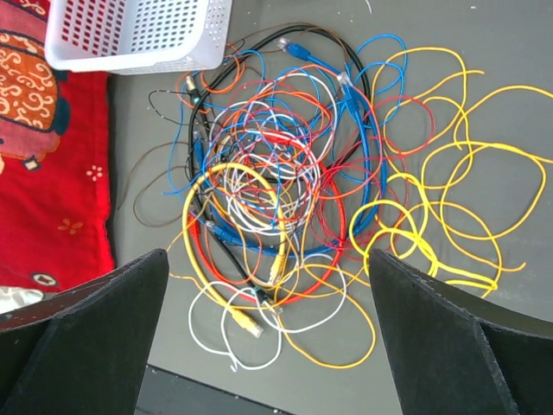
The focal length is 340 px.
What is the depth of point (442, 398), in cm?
8.6
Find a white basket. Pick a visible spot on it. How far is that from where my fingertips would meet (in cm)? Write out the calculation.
Where the fingertips would meet: at (267, 256), depth ~ 14.9 cm
White basket: at (117, 36), depth ~ 53.2 cm
Ahead = object depth - fingertip depth = 53.2 - 14.9 = 38.3 cm
Right of the fingertips ~ -24.8 cm
Down from the fingertips ~ -29.6 cm
Total distance = sqrt(ahead**2 + right**2 + down**2) = sqrt(38.3**2 + (-24.8)**2 + (-29.6)**2) = 54.4 cm
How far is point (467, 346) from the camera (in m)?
0.075
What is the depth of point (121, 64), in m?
0.407
